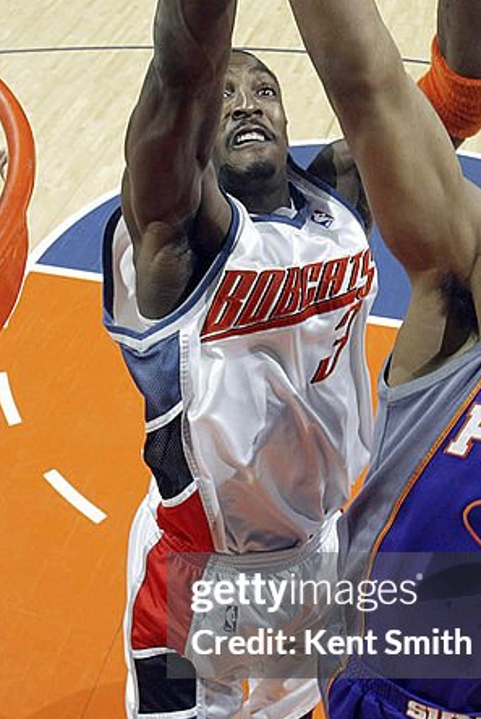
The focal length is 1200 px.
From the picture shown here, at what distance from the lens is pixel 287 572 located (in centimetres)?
268

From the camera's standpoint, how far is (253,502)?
256cm

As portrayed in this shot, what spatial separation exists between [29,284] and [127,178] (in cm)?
329

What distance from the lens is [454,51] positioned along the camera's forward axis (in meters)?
2.32

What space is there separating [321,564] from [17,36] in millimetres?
5692

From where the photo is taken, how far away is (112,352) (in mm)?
4957

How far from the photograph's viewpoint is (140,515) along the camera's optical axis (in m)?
2.82

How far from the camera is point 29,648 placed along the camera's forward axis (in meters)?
3.81

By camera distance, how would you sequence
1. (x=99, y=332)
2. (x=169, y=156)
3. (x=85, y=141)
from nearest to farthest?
(x=169, y=156), (x=99, y=332), (x=85, y=141)

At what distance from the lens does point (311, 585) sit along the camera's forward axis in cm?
271

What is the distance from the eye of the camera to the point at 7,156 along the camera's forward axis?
8.69 feet

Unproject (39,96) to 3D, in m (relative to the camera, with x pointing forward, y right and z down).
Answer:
(6.95, -1.16, -1.52)

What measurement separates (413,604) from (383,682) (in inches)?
7.9

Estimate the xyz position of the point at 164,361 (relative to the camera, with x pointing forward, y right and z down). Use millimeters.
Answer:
(2426, -152, 5)

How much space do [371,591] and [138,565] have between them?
538mm

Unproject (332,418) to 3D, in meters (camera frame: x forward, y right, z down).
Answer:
(2.62, 0.20, 0.13)

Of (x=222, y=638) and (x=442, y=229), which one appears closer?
(x=442, y=229)

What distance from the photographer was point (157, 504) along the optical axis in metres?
2.64

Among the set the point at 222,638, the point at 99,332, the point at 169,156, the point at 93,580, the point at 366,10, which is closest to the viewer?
the point at 366,10

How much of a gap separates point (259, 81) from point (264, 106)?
0.25 feet

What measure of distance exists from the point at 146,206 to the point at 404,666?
3.57 ft

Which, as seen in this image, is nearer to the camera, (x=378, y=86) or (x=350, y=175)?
(x=378, y=86)
